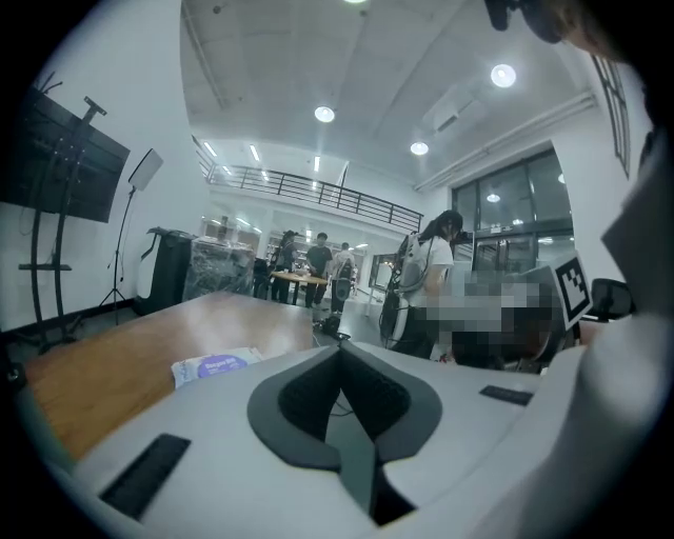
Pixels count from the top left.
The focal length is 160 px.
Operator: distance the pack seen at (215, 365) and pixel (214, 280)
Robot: 1.21 m
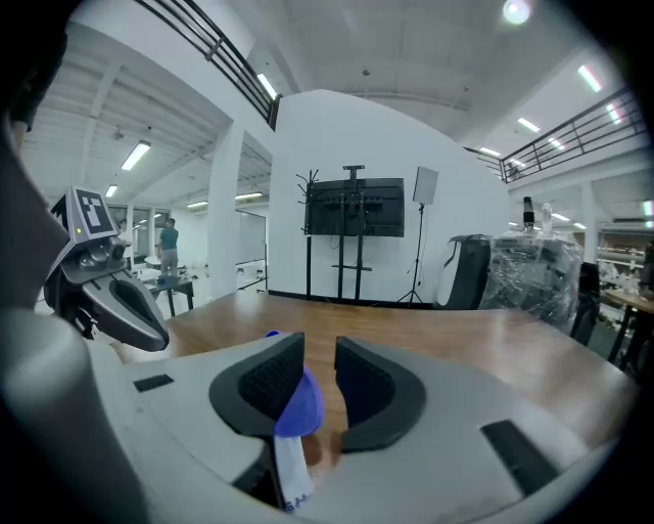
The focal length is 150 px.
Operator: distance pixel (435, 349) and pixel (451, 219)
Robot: 2.13 m
